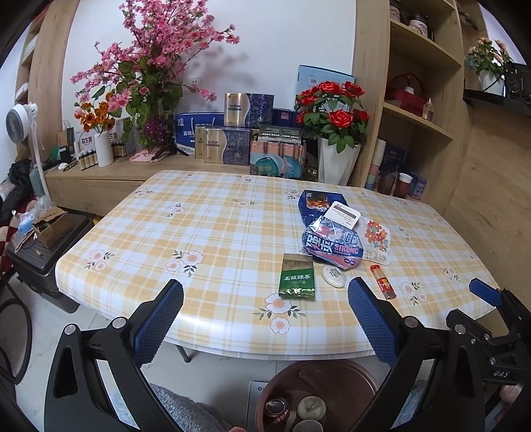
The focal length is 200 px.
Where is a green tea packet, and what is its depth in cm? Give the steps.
Pixel: (297, 281)
Edge pixels: (280, 274), (314, 276)
Span in pixels = sqrt((314 - 280)^2 + (276 - 274)^2) = 34 px
Physical span ≈ 5.5 cm
Distance = focal length * physical span / span in pixels = 200 * 5.5 / 34 = 32.4 cm
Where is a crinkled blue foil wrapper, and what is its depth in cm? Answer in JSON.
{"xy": [329, 240], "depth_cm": 38.1}
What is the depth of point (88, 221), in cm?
73.7
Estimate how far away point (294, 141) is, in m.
0.787
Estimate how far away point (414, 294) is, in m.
0.303
